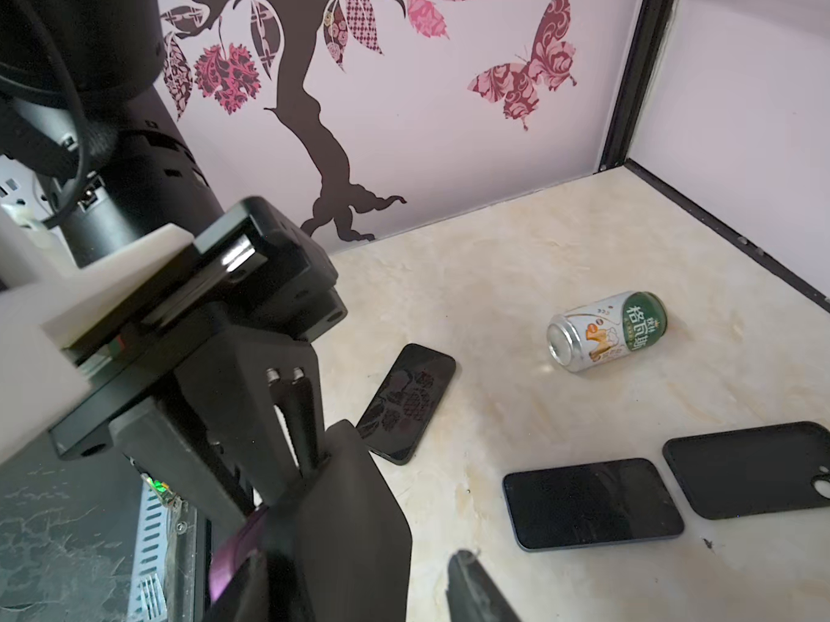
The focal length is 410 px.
Q1. If the dark phone near (590, 503) were knocked directly away from the purple phone near (233, 550), would it slide toward the right or left edge of the picture?
A1. right

Q2. When shrinking the frame from the right edge only, which survives the crop longest, the purple phone near (233, 550) or the dark phone near (590, 503)?
A2. the purple phone

